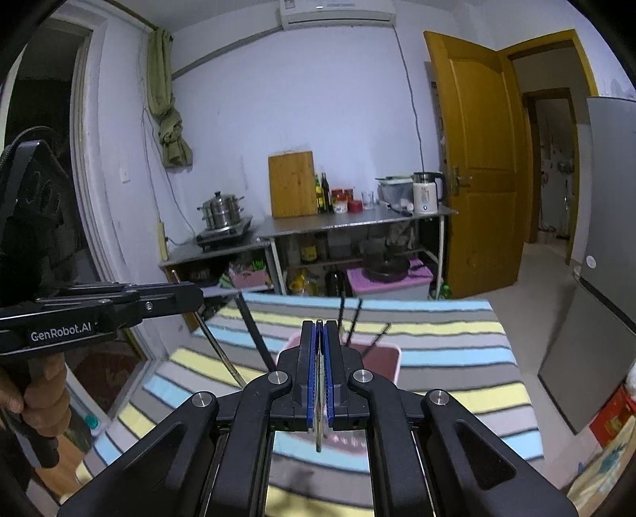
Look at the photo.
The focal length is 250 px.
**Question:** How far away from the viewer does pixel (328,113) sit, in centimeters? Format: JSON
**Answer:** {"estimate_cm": 144.1}

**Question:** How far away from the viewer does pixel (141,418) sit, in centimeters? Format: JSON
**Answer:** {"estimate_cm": 31.9}

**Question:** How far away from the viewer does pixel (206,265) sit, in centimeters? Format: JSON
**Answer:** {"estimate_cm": 150.9}

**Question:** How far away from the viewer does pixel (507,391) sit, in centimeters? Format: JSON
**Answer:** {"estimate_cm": 27.2}

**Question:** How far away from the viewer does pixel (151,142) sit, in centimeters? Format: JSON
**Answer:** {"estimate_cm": 121.6}

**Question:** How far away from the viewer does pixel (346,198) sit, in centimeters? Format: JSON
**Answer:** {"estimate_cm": 160.8}

